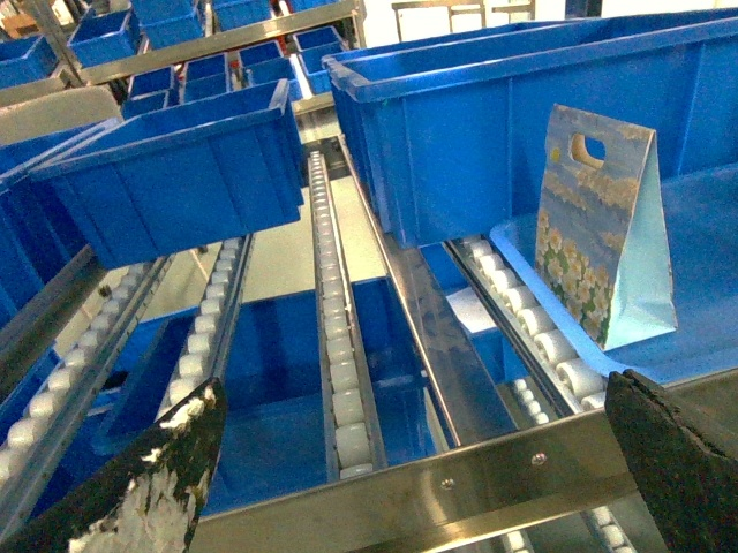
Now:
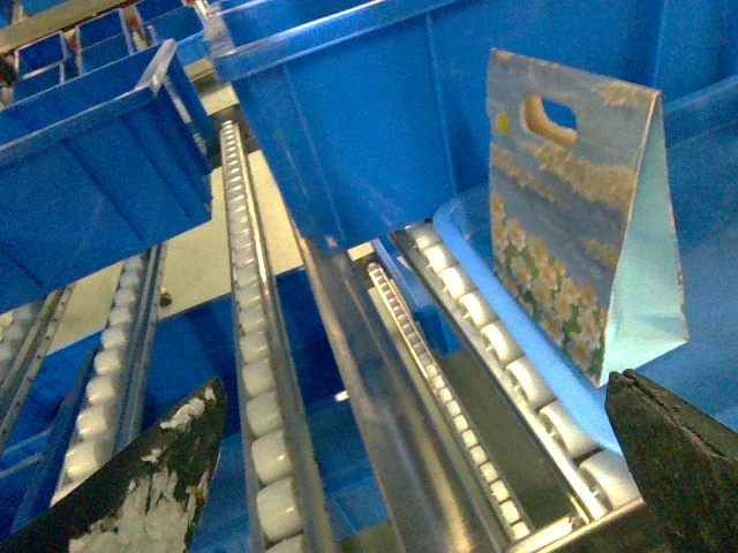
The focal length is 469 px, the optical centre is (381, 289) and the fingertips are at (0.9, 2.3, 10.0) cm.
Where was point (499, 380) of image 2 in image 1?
[528, 347]
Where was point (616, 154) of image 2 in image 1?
[627, 170]
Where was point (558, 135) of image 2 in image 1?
[592, 161]
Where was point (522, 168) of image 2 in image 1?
[566, 186]
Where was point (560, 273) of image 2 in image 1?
[584, 265]
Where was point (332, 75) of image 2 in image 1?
[435, 112]
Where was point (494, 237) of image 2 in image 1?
[537, 246]
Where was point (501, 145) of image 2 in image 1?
[552, 171]
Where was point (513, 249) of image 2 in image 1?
[551, 252]
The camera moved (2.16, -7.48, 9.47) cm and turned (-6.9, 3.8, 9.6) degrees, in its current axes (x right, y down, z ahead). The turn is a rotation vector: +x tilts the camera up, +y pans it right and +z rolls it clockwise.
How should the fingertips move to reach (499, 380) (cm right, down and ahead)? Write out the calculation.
Same point in image 1: (528, 347)
Lens distortion: small
With the camera's turn undone = (528, 347) rotated by (6.9, -3.8, -9.6) degrees = (497, 268)
Shift in y = 268 - 380 = -112 px
Pixels from centre = 268 - 289 = -21 px
Depth = (focal length × move down - pixels from centre × move ahead) / shift = (469 × (-7.48) - (-21) × 9.47) / (-112) = (-3508.12 - (-198.87)) / (-112) = -3309.25 / (-112) = 29.5 cm
Right of the camera = (x - centre x) × depth / focal length = (499 - 381) × 29.5 / 469 = 7.4 cm
Down from the camera = (y - centre y) × depth / focal length = (380 - 289) × 29.5 / 469 = 5.7 cm
From the fingertips = (right, down, depth) - fingertips = (7.4, 5.7, 29.5) - (0.9, 2.3, 10.0) = (6.5, 3.4, 19.5) cm
Between the fingers? no
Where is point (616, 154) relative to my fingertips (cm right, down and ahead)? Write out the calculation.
Same point in image 1: (627, 170)
Lens distortion: small
With the camera's turn undone = (627, 170) rotated by (6.9, -3.8, -9.6) degrees = (570, 75)
Shift in y = 75 - 154 = -79 px
Pixels from centre = 75 - 289 = -214 px
Depth = (focal length × move down - pixels from centre × move ahead) / shift = (469 × (-7.48) - (-214) × 9.47) / (-79) = (-3508.12 - (-2026.58)) / (-79) = -1481.54 / (-79) = 18.8 cm
Right of the camera = (x - centre x) × depth / focal length = (616 - 381) × 18.8 / 469 = 9.4 cm
Down from the camera = (y - centre y) × depth / focal length = (154 - 289) × 18.8 / 469 = -5.4 cm
From the fingertips = (right, down, depth) - fingertips = (9.4, -5.4, 18.8) - (0.9, 2.3, 10.0) = (8.5, -7.7, 8.8) cm
Between the fingers? no
